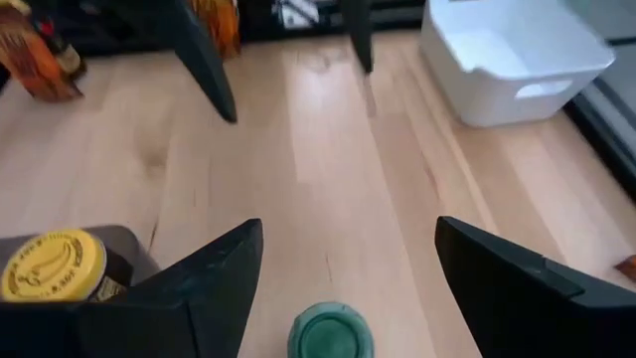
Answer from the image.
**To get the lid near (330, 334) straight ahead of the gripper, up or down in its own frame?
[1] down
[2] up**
1

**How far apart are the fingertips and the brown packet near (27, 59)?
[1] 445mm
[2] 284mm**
1

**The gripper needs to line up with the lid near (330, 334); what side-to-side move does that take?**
4mm left.

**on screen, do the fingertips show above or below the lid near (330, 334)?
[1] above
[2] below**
1

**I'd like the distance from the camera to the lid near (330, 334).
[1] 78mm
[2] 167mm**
2

